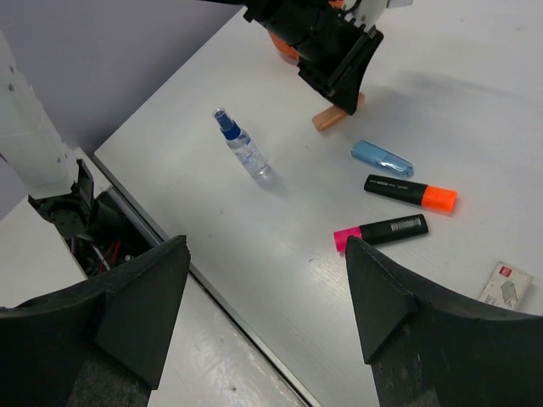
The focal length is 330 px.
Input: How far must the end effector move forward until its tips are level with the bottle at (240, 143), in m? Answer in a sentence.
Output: The forward offset of the bottle at (240, 143) from the gripper's fingertips along the gripper's pointing direction is 0.261 m.
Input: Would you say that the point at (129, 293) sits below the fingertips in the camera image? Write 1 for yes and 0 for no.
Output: 1.
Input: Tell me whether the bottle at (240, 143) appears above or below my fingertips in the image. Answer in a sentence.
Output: The bottle at (240, 143) appears above the fingertips in the image.
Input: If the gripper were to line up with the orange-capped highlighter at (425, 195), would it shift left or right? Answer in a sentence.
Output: To line up with the orange-capped highlighter at (425, 195), the gripper must shift right.
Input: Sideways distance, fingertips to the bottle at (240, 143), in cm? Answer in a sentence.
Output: For the fingers to line up with the bottle at (240, 143), the hand should shift 4.7 cm left.
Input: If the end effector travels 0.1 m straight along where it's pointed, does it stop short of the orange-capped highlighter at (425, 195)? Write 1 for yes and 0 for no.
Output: 1
